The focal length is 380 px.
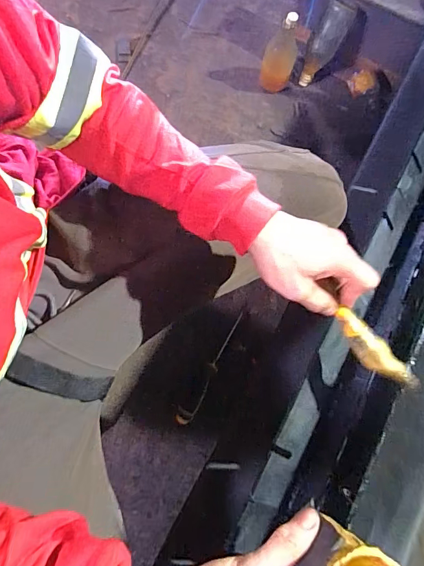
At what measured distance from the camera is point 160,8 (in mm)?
862

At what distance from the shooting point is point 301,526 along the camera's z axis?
0.962ft

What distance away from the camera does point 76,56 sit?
28.1 centimetres

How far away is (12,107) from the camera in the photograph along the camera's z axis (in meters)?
0.255

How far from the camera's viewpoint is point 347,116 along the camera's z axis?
828 mm

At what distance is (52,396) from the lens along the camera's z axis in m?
0.398

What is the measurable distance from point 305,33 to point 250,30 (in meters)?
0.137

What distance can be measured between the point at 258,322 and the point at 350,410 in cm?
28.6

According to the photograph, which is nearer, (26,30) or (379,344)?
(26,30)

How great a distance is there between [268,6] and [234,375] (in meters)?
0.885

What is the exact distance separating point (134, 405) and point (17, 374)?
34.5 centimetres

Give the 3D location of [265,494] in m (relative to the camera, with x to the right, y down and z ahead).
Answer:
(0.053, 0.199, 0.408)

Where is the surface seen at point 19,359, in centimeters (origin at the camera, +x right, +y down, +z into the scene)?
(-18.7, 6.6, 38.2)

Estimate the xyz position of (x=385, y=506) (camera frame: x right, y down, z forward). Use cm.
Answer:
(17.1, 21.0, 40.9)

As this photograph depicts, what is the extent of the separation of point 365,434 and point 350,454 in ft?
0.087

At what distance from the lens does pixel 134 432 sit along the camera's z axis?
27.51 inches

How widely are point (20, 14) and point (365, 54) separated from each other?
797 mm

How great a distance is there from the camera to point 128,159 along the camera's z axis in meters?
0.317

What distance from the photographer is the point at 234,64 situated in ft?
2.708
